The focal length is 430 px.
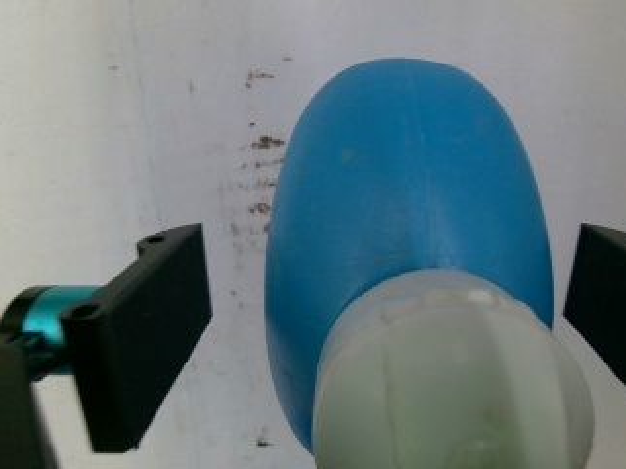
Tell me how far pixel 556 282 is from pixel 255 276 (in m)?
0.17

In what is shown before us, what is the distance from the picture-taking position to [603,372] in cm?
24.5

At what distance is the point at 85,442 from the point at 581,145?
33.7cm

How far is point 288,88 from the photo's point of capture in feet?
0.72

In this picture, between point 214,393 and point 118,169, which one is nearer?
point 118,169

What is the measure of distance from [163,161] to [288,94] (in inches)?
2.95

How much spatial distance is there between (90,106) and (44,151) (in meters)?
0.04

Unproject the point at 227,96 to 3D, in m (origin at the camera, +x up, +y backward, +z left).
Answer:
(0.071, -0.223, 0.043)

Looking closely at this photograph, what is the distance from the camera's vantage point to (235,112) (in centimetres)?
22.5

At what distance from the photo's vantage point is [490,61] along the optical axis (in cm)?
21.3

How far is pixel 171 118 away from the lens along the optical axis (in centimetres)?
22.7

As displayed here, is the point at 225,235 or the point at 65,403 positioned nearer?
the point at 225,235

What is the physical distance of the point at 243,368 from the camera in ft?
0.83

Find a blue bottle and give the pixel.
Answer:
(409, 196)

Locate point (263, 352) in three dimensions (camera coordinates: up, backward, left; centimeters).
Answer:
(-6.9, -25.1, 2.8)

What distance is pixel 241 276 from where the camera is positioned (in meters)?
0.24

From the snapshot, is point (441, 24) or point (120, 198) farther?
point (120, 198)

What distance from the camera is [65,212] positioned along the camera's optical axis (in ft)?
0.79
